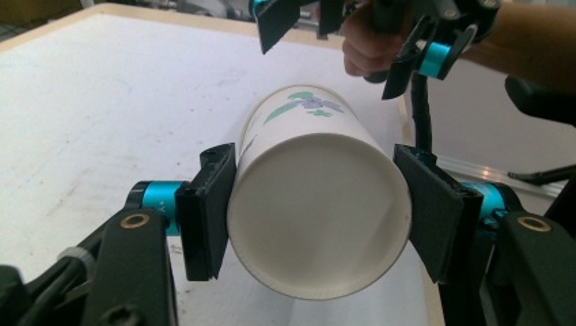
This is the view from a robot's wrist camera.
<question>Which is nearer to us in this shot, the cup seen at (319, 204) or the spot at pixel (199, 150)?</question>
<answer>the cup seen at (319, 204)</answer>
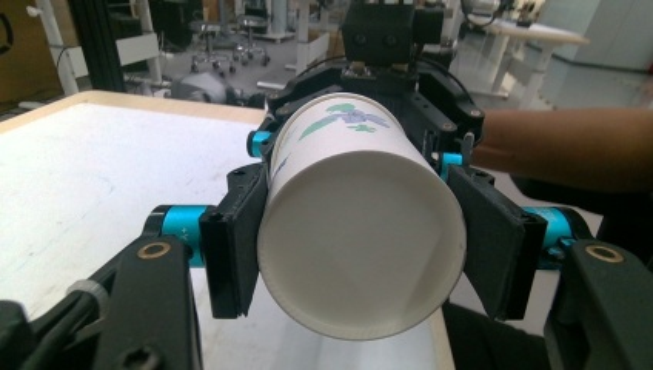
<question>Which is nearer to us in this shot, the cup seen at (362, 247) or the spot at pixel (39, 313)?</question>
<answer>the cup seen at (362, 247)</answer>
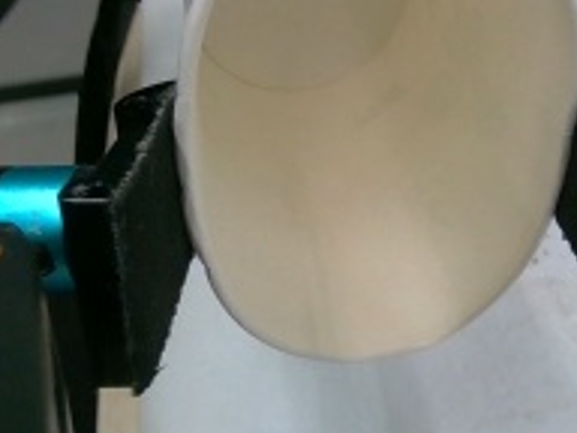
<question>Which is nearer to us in this shot, the spot at pixel (488, 37) or the flower-printed paper cup seen at (374, 124)?</question>
<answer>the spot at pixel (488, 37)</answer>
